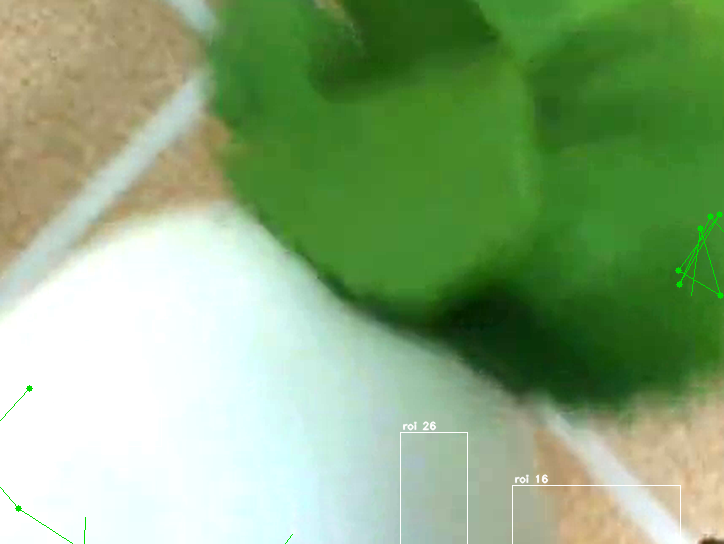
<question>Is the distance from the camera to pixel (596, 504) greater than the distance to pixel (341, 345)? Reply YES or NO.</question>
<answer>YES</answer>
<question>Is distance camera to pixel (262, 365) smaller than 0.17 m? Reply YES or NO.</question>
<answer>YES</answer>
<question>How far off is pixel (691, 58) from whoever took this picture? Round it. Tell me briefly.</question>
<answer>It's about 0.11 m away.</answer>
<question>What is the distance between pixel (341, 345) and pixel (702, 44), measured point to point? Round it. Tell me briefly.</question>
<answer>Around 0.03 m.</answer>
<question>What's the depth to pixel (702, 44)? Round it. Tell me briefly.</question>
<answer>0.11 m or so.</answer>
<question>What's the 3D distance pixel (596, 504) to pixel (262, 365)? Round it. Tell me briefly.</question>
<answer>It's about 0.04 m.</answer>
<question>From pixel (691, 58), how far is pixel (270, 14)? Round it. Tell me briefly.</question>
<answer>~0.03 m</answer>
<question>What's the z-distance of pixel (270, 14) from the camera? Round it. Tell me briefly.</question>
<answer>Roughly 0.12 m from the viewpoint.</answer>
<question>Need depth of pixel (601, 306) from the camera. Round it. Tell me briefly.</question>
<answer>Estimated at 0.11 m.</answer>
